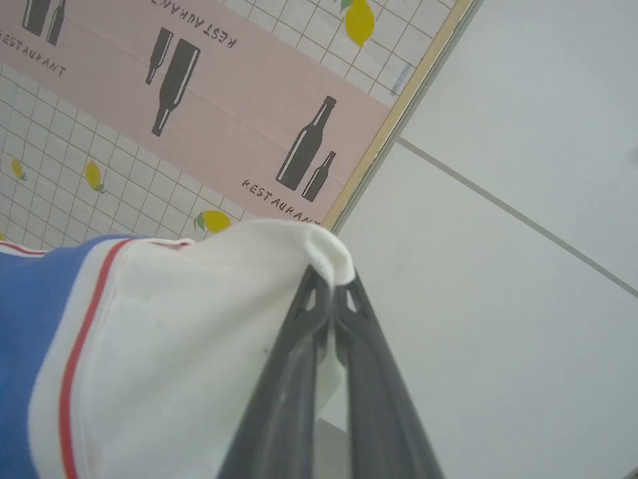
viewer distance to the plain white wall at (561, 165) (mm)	760
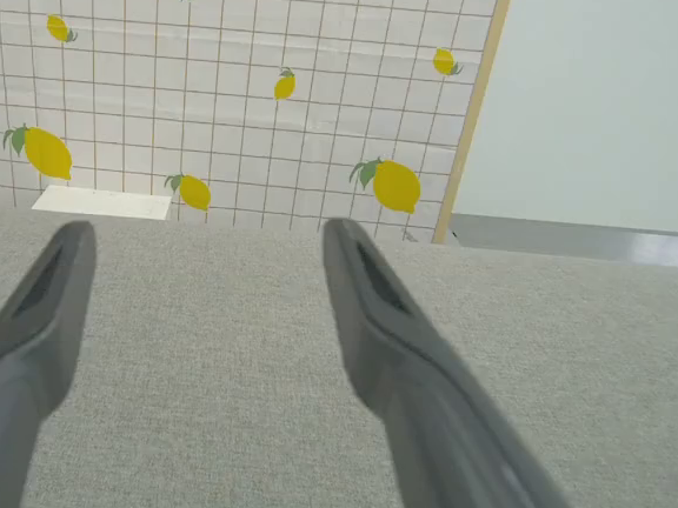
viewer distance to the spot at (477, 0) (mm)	877
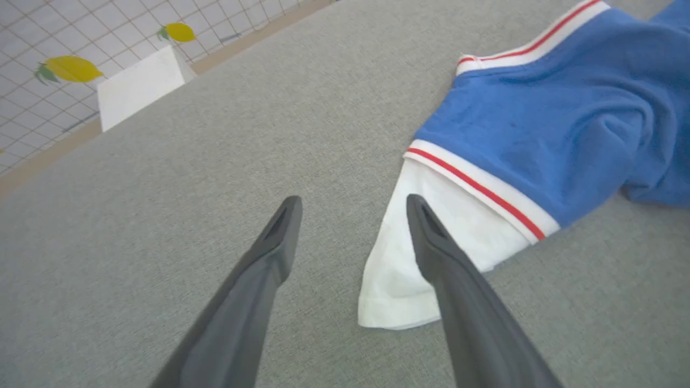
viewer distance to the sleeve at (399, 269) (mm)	170
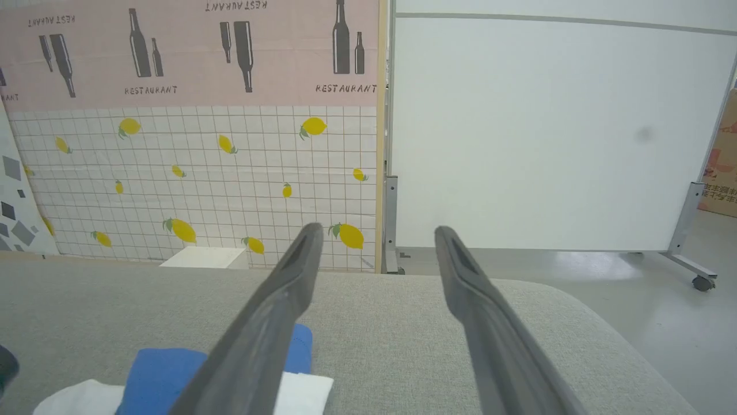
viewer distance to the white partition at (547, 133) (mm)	991
